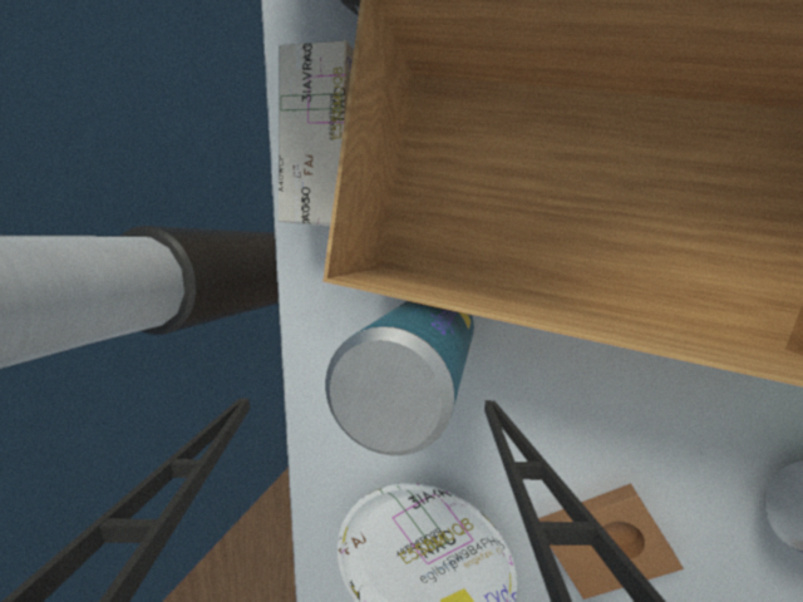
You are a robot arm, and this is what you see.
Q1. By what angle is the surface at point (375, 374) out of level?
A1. 0 deg

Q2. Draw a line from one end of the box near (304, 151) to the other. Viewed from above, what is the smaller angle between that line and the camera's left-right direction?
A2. 87 deg

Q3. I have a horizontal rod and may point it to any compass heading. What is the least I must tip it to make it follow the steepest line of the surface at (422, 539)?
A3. 0 deg

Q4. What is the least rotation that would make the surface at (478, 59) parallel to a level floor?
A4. 90 deg

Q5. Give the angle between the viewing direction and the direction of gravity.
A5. 16 deg

